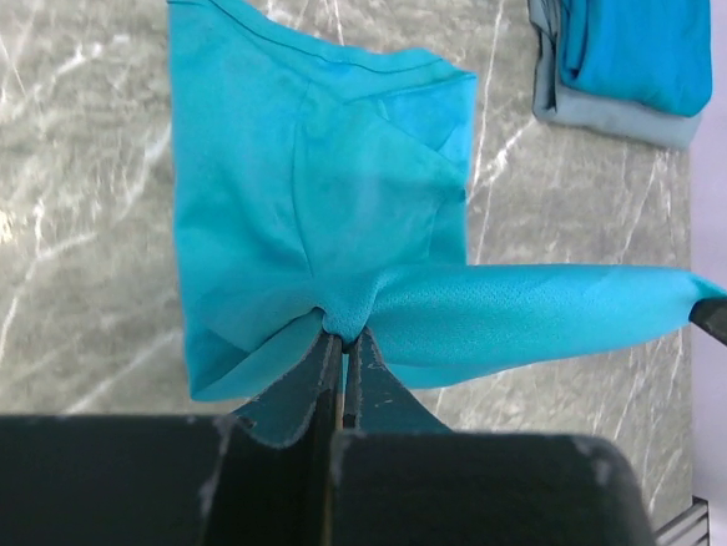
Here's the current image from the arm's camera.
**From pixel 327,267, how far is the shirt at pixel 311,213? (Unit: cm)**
approximately 3.6 cm

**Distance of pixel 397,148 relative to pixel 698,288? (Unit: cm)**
approximately 20.4 cm

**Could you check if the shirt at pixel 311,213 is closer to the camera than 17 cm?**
no

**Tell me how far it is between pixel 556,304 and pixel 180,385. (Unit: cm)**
approximately 20.9 cm

